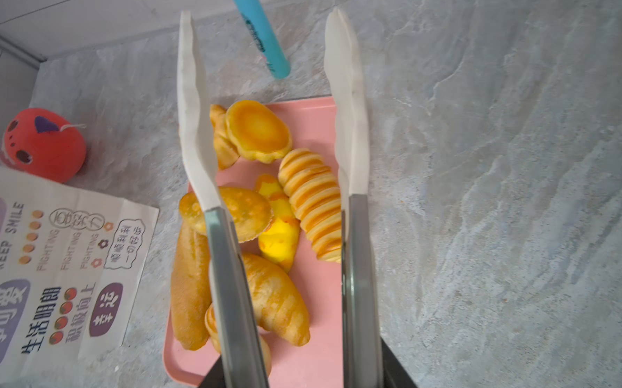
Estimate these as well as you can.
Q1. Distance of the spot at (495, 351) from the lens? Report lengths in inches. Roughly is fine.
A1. 9in.

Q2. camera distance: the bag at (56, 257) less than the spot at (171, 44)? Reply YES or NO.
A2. YES.

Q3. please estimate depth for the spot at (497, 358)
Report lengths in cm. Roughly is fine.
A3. 24cm.

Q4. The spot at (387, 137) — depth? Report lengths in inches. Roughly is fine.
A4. 13in.

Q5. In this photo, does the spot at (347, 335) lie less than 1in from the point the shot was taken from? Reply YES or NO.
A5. NO.

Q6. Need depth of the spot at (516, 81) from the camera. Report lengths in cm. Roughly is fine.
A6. 30cm.

